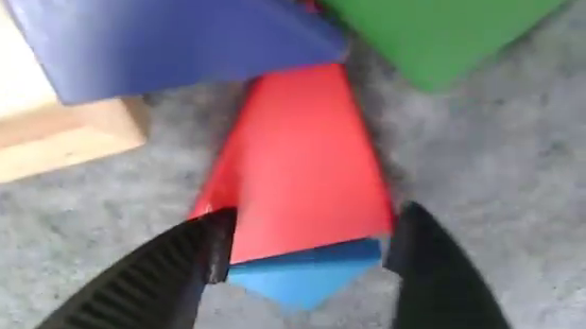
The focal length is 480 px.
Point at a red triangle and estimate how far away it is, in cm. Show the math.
Location: (296, 166)
Opposite edges: (209, 177), (370, 144)
Size in the image = √((370 − 209)² + (177 − 144)²) = 164 px
True size ≈ 3.8 cm
Depth = focal length × true size / size in the image = 480 × 3.8 / 164 = 11.1 cm
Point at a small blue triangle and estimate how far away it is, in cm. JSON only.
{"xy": [299, 279], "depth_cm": 14.0}
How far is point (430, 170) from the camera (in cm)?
11.8
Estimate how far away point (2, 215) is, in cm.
12.7
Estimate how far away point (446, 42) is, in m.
0.088
